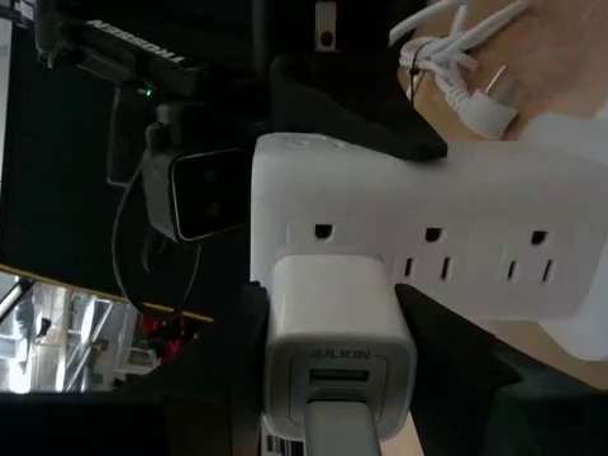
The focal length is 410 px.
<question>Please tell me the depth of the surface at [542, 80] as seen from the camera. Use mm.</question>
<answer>About 264 mm.</answer>
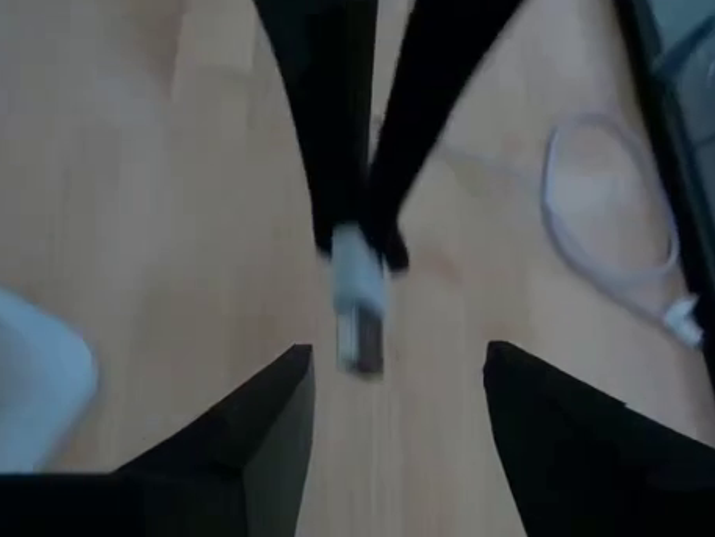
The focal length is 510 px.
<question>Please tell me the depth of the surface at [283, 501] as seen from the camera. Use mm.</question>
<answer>About 74 mm.</answer>
